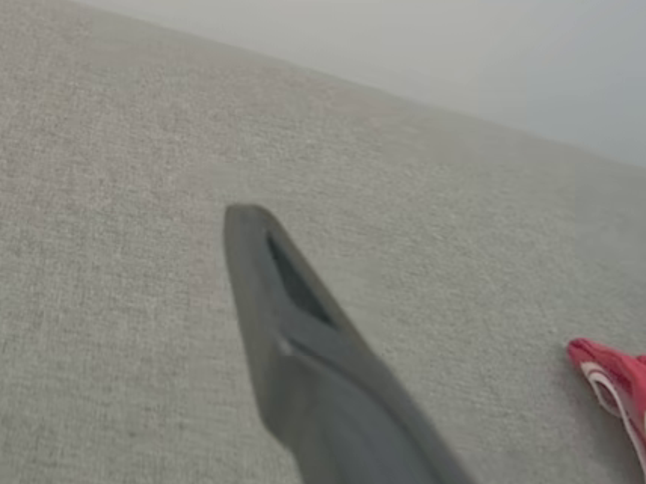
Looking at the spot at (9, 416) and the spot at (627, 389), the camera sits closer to the spot at (9, 416).
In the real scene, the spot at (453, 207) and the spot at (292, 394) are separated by 12 inches, point to point.
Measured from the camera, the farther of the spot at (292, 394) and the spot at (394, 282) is the spot at (394, 282).
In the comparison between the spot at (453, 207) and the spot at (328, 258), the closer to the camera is the spot at (328, 258).
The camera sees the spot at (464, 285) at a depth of 13 inches.
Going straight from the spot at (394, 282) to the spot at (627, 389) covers 3 inches.
